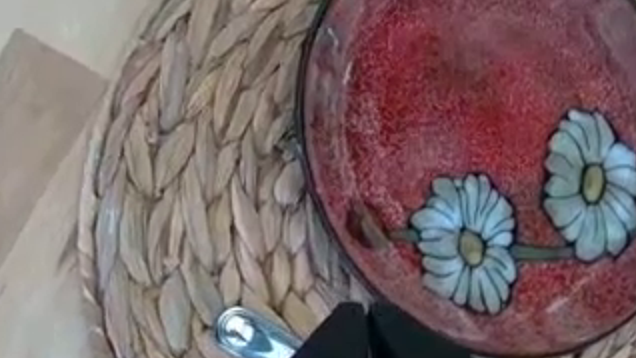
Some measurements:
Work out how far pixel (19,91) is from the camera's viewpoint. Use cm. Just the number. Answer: 26.5
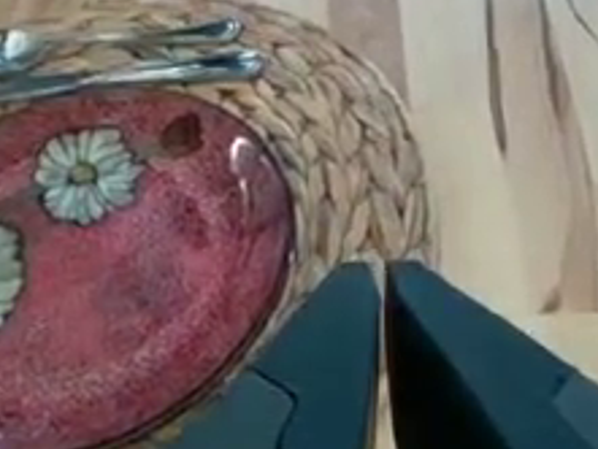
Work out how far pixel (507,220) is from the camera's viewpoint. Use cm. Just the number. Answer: 45.1
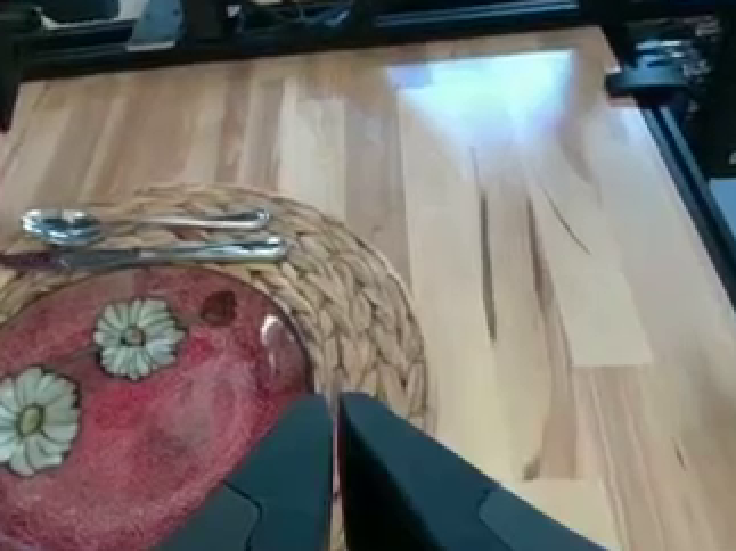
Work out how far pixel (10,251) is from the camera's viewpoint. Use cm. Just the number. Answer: 54.1
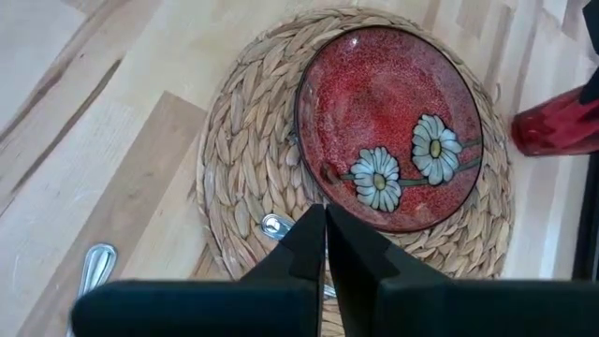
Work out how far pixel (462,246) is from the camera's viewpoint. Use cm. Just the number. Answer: 33.2
